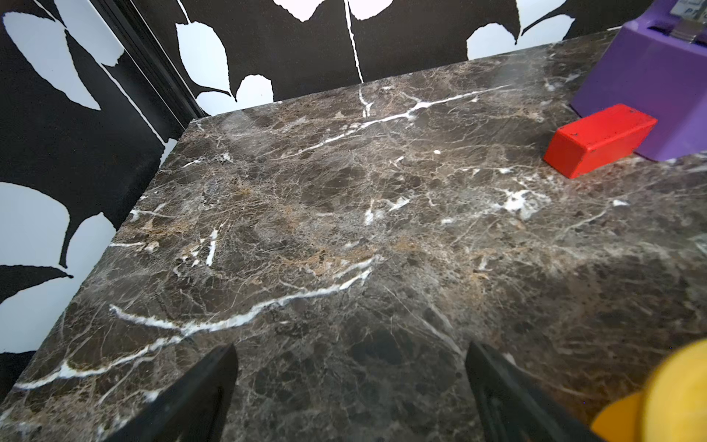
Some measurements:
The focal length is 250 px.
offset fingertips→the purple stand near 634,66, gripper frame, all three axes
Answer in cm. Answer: 21.9 cm right, 9.7 cm up, 15.4 cm forward.
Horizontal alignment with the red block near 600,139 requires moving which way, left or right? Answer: Right.
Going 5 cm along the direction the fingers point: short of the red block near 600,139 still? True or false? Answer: True.
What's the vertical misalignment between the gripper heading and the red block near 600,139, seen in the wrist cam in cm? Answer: 5.3 cm up.
